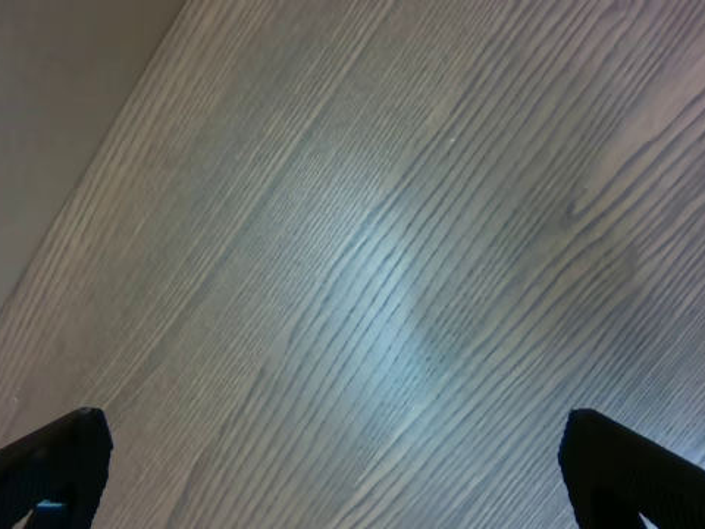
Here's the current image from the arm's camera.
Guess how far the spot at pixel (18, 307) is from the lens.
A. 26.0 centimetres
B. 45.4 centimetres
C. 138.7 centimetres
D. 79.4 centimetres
B.
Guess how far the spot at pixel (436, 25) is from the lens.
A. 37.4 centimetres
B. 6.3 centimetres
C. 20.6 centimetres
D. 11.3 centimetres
A.
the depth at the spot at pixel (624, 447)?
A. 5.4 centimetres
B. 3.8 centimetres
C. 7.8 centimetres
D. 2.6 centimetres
C.
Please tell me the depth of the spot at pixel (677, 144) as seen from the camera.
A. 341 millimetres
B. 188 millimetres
A.
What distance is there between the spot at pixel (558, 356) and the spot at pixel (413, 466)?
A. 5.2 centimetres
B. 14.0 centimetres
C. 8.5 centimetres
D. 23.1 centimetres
B.
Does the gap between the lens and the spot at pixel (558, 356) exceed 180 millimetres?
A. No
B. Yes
B.
